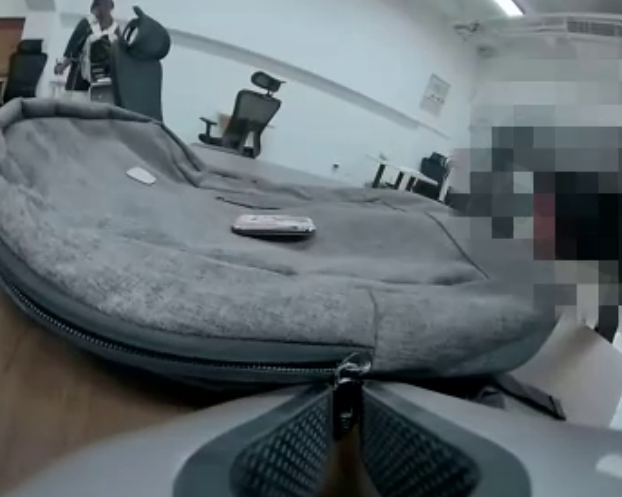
> How far back from the lens is point x=214, y=15 (m)? A rough figure will do. Answer in a sentence.
Point x=214, y=15 has a depth from the camera of 2.3 metres.
> What depth does the camera see point x=163, y=55 at (m)? A rough figure will do. Answer in a sentence.
Relative to the camera, point x=163, y=55 sits at a depth of 1.0 metres.
> Point x=125, y=299 further away than point x=348, y=51?
Nope
> Which is nearer in depth, point x=422, y=80 or point x=404, y=31? Answer in a sentence.
Of point x=422, y=80 and point x=404, y=31, nearest the camera position is point x=404, y=31.
> how far is it point x=214, y=15 to point x=94, y=297
I need it in m. A rough figure will do. Answer in a sentence.
distance from point x=214, y=15 to point x=94, y=297 is roughly 3.5 metres
